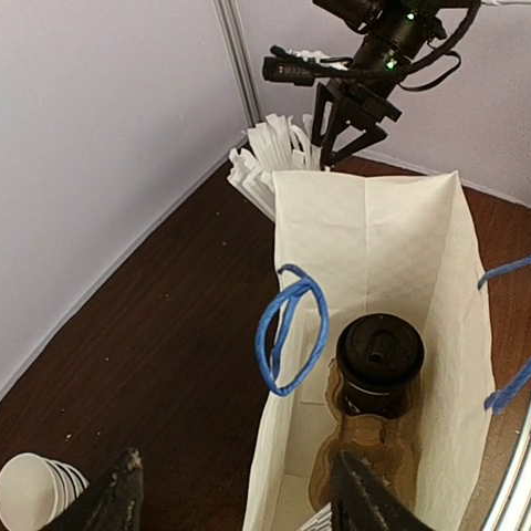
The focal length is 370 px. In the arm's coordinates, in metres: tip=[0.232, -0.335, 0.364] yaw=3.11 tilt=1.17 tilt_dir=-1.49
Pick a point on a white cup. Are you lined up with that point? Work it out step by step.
White cup: pixel (35, 486)
Going straight down, the gripper lands at: (312, 526)
Gap right in the image ≈ -0.253 m
Gap up in the image ≈ 0.016 m
Image right, in the arm's axes = (cos(yaw), sin(yaw)) = (cos(3.11), sin(3.11)) = (-1.000, 0.032)
Image up, in the arm's axes = (-sin(yaw), cos(yaw)) = (-0.032, -1.000)
Move = gap right × image right + gap up × image up = -0.253 × (-1.000, 0.032) + 0.016 × (-0.032, -1.000) = (0.252, -0.024) m
New position = tip + move = (0.232, -0.335) + (0.252, -0.024) = (0.484, -0.359) m
Length of the move = √(0.252² + (-0.024)²) = 0.253 m
Lined up (within 0.02 m)? 0.253 ≥ 0.02, so no
